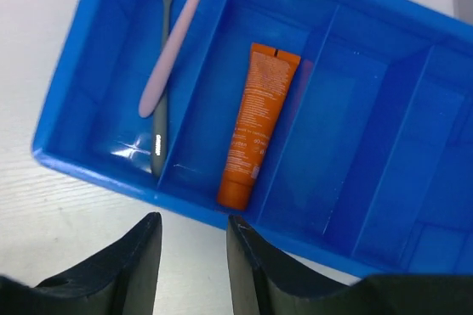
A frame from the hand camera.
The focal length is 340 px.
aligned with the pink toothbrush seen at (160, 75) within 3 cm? No
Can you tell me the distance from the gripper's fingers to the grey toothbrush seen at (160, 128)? 17.2 cm
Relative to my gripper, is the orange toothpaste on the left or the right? Right
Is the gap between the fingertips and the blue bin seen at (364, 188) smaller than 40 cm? Yes
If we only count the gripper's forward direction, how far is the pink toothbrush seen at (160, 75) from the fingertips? 16.8 cm
